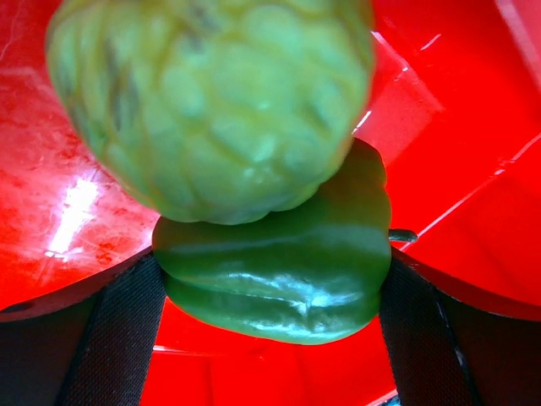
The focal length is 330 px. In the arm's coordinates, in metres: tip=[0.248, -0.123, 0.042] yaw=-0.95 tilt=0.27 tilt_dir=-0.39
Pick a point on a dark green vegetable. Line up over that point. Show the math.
Dark green vegetable: pixel (279, 271)
Going straight down, the gripper lands at: (267, 239)
Gap right in the image ≈ -0.005 m, after correcting for the viewing angle (in raw pixels, the point is right of the landing spot)
Gap up in the image ≈ 0.029 m, after correcting for the viewing angle (in raw pixels, the point is below the landing spot)
Image right, in the arm's axes = (cos(yaw), sin(yaw)) = (cos(-0.95), sin(-0.95)) = (0.582, -0.813)
Image up, in the arm's axes = (-sin(yaw), cos(yaw)) = (0.813, 0.582)
Move = gap right × image right + gap up × image up = -0.005 × (0.582, -0.813) + 0.029 × (0.813, 0.582) = (0.021, 0.021) m
New position = tip + move = (0.248, -0.123) + (0.021, 0.021) = (0.269, -0.102) m
Distance to move = √(0.021² + 0.021²) = 0.030 m
Already lined up (within 0.02 m)? 0.030 ≥ 0.02, so no
